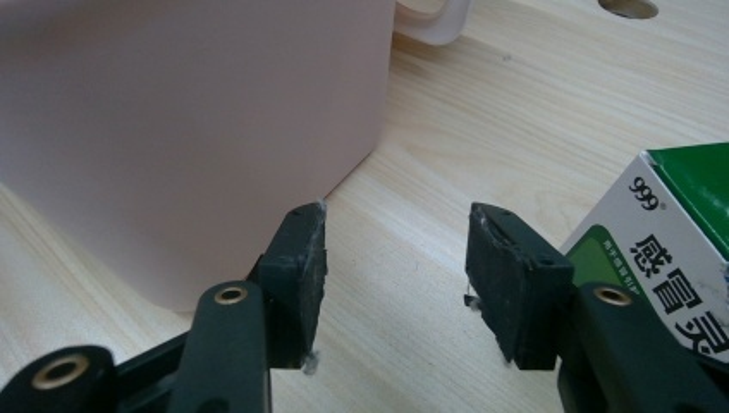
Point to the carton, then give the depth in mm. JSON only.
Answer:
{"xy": [679, 233], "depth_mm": 102}

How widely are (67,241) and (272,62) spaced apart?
0.145m

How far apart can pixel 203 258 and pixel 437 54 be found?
8.81 inches

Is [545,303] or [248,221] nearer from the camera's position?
[545,303]

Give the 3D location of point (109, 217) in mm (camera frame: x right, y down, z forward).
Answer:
(-68, 3, 99)

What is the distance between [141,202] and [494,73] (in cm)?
24.1

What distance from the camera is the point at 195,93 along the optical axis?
0.098m

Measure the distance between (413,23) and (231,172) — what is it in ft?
0.614

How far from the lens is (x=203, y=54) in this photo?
0.311 feet

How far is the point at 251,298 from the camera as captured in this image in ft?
0.220

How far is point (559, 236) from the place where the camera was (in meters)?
0.184

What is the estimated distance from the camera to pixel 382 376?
0.145 meters

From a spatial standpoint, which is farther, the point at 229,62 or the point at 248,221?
the point at 248,221

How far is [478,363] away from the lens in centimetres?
14.8

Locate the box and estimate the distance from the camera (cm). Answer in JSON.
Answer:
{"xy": [172, 129], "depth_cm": 9.8}

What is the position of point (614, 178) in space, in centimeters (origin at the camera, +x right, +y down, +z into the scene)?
(13.9, -1.6, 20.6)

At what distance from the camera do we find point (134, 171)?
0.096m

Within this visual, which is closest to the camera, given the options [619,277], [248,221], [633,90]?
[619,277]

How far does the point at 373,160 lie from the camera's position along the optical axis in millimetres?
212
